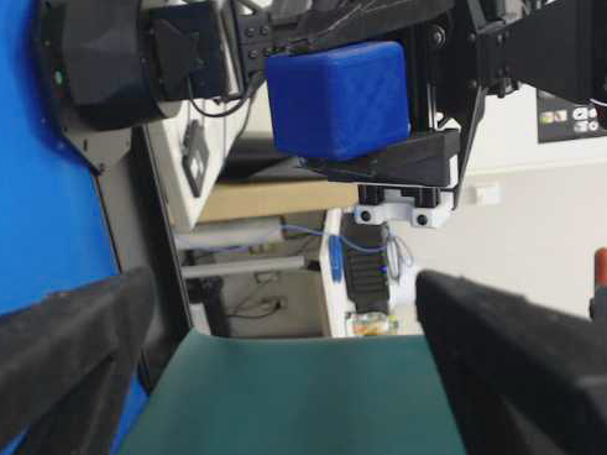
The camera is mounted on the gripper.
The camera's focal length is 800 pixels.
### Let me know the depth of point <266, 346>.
3.1 feet

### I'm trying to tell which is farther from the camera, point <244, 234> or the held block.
point <244, 234>

